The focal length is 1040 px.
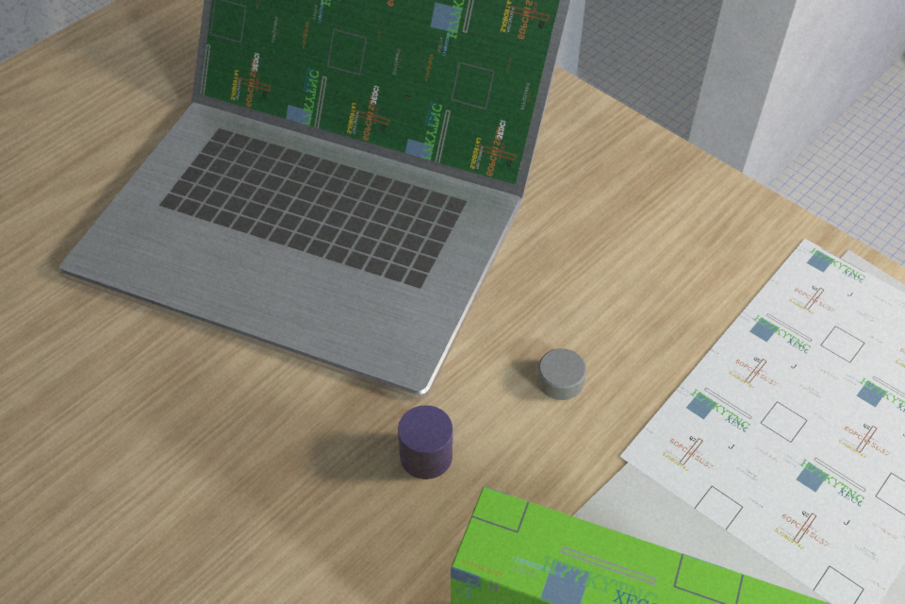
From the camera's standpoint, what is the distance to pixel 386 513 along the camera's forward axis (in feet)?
2.581

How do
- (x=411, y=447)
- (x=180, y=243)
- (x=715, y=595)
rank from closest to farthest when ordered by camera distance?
(x=715, y=595), (x=411, y=447), (x=180, y=243)

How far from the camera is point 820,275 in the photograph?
3.042 feet

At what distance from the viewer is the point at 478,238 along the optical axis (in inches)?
36.98

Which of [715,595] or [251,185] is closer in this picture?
[715,595]

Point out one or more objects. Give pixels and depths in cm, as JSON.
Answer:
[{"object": "laptop", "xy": [337, 178], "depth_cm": 98.3}]

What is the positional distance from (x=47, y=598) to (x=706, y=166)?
27.28 inches

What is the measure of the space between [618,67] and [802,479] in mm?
1418

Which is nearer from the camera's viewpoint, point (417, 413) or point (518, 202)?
point (417, 413)

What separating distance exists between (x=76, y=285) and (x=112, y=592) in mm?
296

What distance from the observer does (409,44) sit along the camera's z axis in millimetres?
963

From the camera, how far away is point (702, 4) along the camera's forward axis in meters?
2.208

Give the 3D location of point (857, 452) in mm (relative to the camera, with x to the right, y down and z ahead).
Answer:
(319, 118, 818)

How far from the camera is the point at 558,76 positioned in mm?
1092

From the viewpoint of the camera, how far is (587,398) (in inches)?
33.44

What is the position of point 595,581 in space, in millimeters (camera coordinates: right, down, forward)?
(79, 154, 574)

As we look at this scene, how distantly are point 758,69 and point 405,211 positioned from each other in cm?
83.3

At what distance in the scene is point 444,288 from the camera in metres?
0.904
